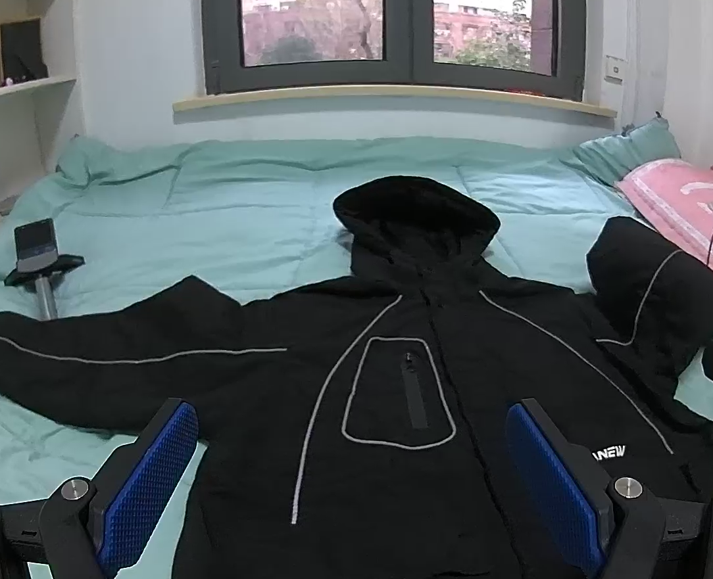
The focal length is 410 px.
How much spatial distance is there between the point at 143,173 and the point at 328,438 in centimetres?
96.3

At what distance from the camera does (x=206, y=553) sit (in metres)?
0.243

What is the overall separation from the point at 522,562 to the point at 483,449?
0.123m

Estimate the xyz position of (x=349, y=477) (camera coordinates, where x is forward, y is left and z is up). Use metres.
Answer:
(0.321, 0.006, -0.160)

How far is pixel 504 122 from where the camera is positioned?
109.3 centimetres

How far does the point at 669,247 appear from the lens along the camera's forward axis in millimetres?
419

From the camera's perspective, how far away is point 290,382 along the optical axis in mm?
416

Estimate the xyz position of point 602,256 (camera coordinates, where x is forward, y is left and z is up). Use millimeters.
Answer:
(502, -349, 46)

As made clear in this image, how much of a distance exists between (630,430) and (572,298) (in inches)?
10.59

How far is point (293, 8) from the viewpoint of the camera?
1013 mm

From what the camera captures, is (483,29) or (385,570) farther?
(483,29)

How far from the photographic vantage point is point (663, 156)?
2.860 feet

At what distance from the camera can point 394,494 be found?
0.306m

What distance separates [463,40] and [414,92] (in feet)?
0.986

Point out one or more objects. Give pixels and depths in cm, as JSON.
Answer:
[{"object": "phone stand", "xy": [41, 266], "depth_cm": 56.1}]

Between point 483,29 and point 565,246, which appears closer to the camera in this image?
point 565,246

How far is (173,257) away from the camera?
0.680 m

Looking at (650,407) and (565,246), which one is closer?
(650,407)
